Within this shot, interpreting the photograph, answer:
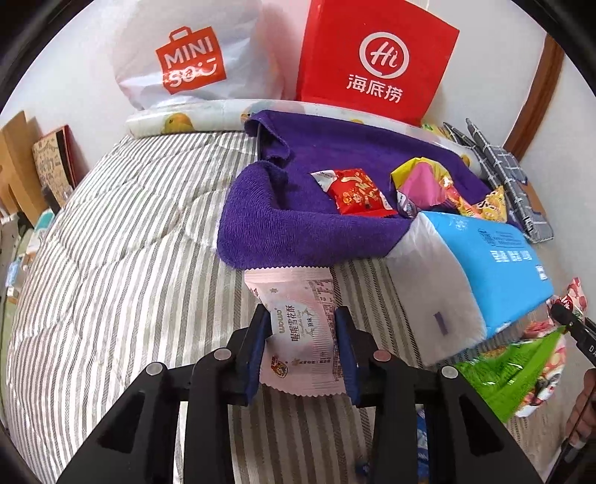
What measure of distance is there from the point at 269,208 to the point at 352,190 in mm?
80

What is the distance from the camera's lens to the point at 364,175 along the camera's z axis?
19.2cm

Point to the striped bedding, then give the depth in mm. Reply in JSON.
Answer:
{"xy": [130, 242], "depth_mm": 140}

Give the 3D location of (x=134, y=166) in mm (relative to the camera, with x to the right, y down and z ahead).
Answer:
(-195, -101, 200)

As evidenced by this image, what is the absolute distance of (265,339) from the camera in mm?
99

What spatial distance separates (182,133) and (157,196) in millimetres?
144

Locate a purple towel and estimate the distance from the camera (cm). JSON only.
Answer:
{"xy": [298, 231], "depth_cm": 13.1}

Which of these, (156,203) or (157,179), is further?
(157,179)

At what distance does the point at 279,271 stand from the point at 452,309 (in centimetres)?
10.2

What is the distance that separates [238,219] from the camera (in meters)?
0.13

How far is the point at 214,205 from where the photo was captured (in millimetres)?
178

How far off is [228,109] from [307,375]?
299 millimetres

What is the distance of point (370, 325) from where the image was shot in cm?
13.4

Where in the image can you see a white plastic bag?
[186,56]

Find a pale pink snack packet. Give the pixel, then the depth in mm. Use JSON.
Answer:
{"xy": [294, 298], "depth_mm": 121}

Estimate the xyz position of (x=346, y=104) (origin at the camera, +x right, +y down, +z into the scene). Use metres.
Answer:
(0.071, -0.240, 0.310)

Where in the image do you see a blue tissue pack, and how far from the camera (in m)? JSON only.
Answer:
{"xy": [495, 261], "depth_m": 0.103}

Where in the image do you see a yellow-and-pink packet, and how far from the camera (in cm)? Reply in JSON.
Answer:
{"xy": [421, 182], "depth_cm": 16.1}

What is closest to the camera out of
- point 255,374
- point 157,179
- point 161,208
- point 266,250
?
point 255,374

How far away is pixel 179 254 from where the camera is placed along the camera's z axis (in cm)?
14.2

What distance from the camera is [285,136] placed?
0.26 metres

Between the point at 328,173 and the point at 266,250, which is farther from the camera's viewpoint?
the point at 328,173

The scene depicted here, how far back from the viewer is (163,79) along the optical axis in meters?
0.20
